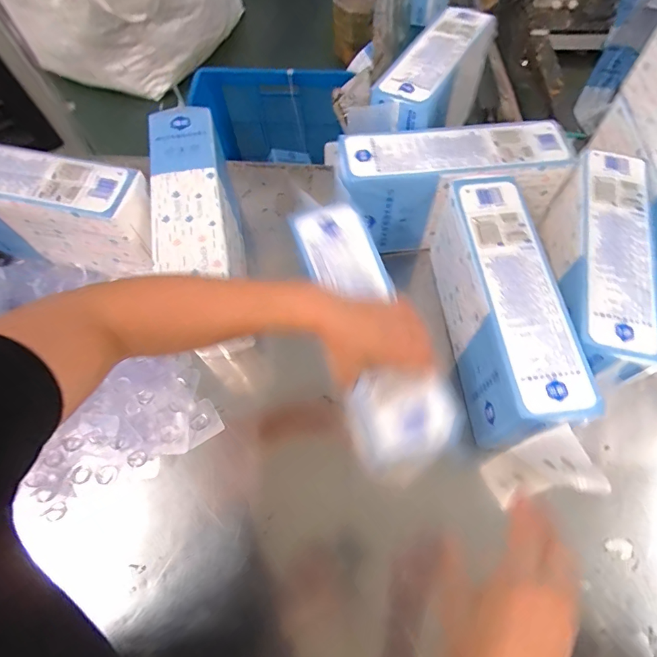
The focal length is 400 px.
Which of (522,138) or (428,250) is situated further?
(428,250)

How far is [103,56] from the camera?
5.337 feet

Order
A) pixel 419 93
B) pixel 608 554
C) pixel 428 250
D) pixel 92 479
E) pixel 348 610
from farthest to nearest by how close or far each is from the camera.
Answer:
pixel 348 610, pixel 428 250, pixel 419 93, pixel 92 479, pixel 608 554

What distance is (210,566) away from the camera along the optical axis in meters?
0.478

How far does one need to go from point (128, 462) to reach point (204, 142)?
17.78 inches

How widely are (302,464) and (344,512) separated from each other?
0.130m

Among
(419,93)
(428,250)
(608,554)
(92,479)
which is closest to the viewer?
(608,554)

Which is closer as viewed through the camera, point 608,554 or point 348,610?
point 608,554

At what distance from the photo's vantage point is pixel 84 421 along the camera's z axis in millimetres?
540

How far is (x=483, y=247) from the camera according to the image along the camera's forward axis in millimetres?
476

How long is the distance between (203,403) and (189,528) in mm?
157

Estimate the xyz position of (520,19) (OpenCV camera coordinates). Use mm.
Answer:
(979, -1557, 2032)

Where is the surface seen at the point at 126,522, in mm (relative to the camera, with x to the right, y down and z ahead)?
(-248, 241, 500)

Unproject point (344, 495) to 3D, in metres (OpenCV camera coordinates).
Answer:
(0.034, 0.336, 0.781)

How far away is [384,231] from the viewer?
1.989 feet

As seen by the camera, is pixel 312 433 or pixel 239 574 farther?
pixel 312 433

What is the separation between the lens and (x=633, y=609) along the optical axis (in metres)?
0.425

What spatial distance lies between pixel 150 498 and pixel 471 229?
52.6 centimetres

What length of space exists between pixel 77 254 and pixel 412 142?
499 mm

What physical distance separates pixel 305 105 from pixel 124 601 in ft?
4.947

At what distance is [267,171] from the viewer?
2.445 ft

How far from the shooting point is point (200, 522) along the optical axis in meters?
0.500

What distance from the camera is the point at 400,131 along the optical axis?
0.571 m
